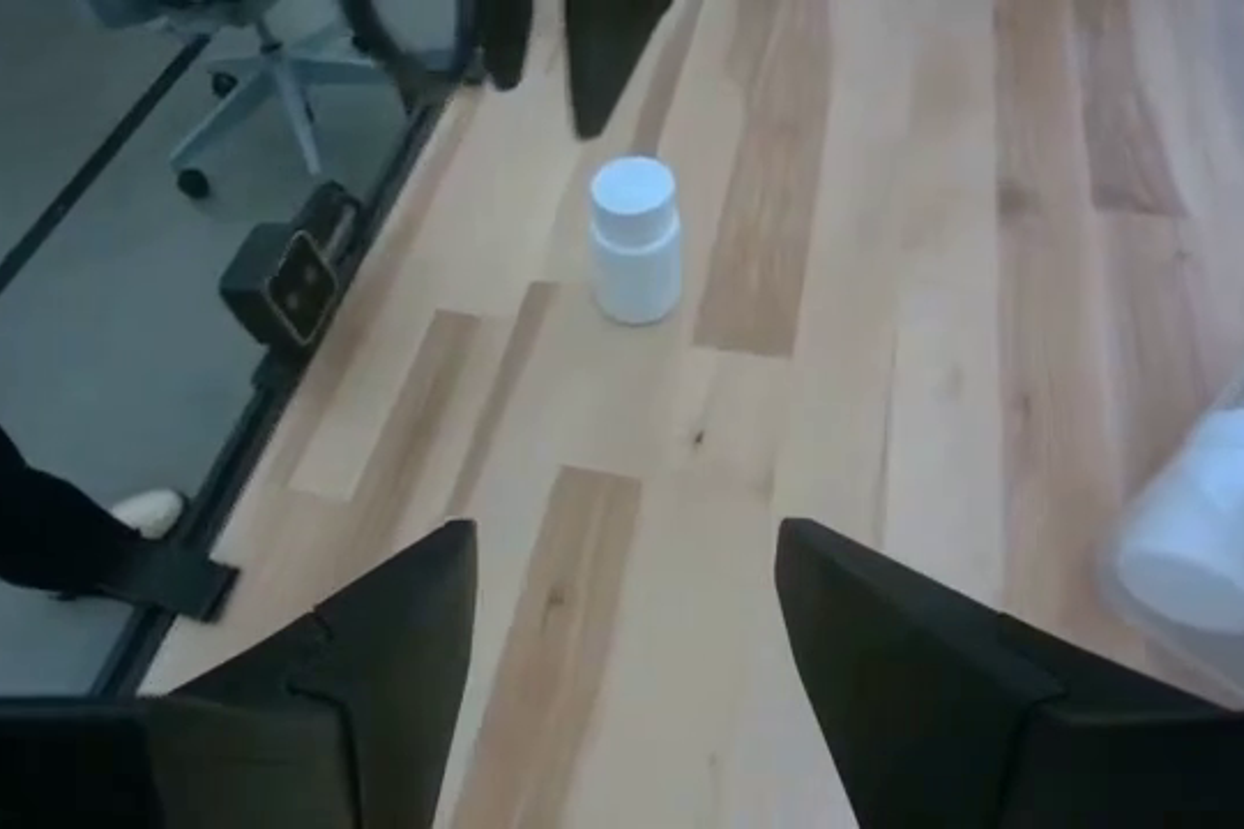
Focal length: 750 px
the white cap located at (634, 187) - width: 33mm
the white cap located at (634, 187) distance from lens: 313mm
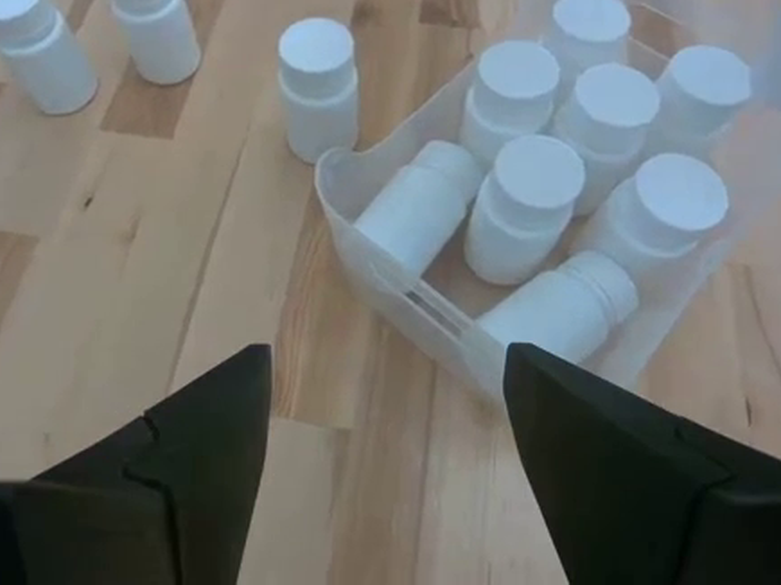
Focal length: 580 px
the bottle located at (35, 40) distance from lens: 306mm
